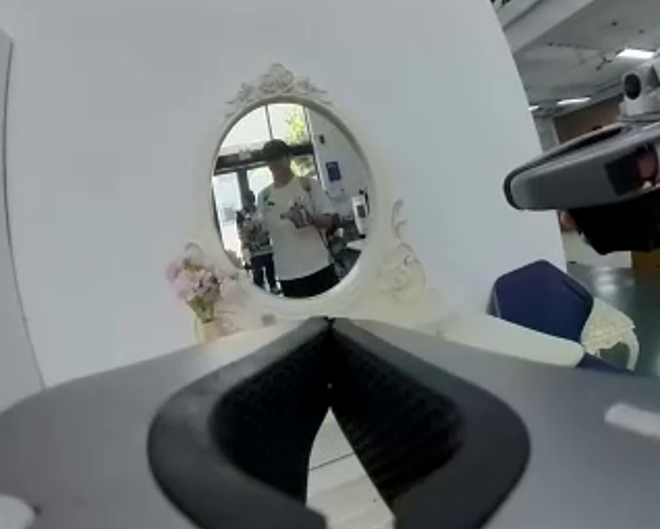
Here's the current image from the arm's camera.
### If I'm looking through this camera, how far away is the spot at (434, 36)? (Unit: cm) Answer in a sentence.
From where the picture was taken, the spot at (434, 36) is about 85.7cm away.

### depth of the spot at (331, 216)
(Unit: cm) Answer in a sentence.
The estimated depth of the spot at (331, 216) from the camera is 90.2cm.

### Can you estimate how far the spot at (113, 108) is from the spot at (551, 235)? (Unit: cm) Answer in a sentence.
The spot at (113, 108) lies at a distance from the spot at (551, 235) of about 157.4cm.

